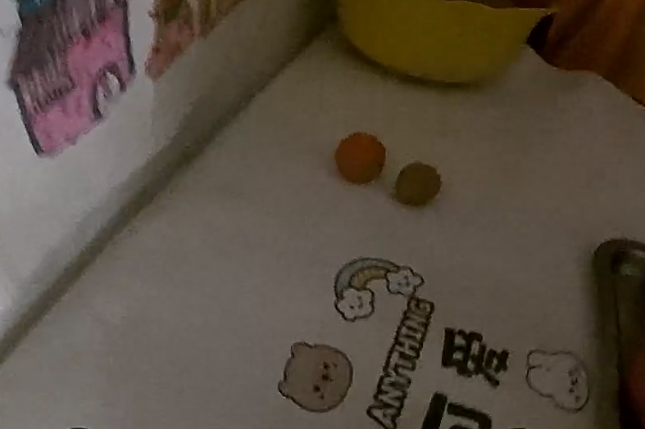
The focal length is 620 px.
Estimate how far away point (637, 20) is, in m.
0.693
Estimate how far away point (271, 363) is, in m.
0.291
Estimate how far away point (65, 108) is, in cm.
25.3
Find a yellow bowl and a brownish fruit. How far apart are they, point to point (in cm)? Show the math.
Yellow bowl: at (411, 30), depth: about 44.3 cm
Brownish fruit: at (361, 156), depth: about 38.5 cm
Offset across the image: about 12.6 cm
Depth offset = 44.3 - 38.5 = 5.8 cm
Total distance = sqrt(offset across the image^2 + depth offset^2) = sqrt(12.6^2 + 5.8^2) = 13.9 cm
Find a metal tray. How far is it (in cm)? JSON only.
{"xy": [639, 278], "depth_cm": 36.6}
